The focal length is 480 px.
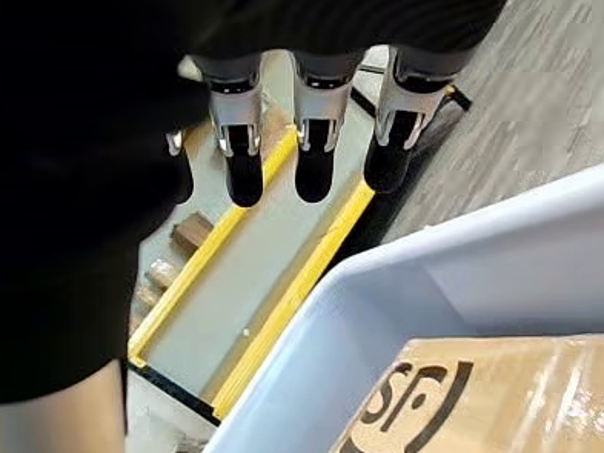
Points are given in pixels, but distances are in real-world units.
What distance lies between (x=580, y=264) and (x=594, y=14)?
4.570 ft

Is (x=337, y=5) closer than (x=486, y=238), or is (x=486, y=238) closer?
(x=337, y=5)

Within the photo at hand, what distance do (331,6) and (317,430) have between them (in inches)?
11.09

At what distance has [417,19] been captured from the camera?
7.9 cm

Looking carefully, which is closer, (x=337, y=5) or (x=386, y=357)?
(x=337, y=5)

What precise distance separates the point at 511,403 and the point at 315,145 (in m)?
0.099

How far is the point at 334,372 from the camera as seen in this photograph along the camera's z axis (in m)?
0.312

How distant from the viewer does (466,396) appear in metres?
0.172

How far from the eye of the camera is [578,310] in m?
0.160

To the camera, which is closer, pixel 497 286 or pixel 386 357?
pixel 497 286

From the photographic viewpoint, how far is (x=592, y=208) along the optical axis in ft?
0.417

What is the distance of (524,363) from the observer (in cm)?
16.0

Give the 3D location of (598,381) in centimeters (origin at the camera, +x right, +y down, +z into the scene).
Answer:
(7.6, 4.0, 13.2)

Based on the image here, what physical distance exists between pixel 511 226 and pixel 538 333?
0.058 metres

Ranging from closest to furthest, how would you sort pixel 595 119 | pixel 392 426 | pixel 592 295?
pixel 592 295, pixel 392 426, pixel 595 119

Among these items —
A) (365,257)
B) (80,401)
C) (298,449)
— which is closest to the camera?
(80,401)

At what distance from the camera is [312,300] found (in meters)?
0.315

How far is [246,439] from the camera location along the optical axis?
0.969 ft

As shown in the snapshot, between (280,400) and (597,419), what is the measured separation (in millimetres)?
208

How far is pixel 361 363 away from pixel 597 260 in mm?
196

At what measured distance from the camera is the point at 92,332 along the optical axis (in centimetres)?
6.1

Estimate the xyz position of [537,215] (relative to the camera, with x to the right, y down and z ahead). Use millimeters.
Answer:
(64, -3, 143)

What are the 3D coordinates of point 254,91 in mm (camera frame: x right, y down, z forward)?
(-13, -36, 136)
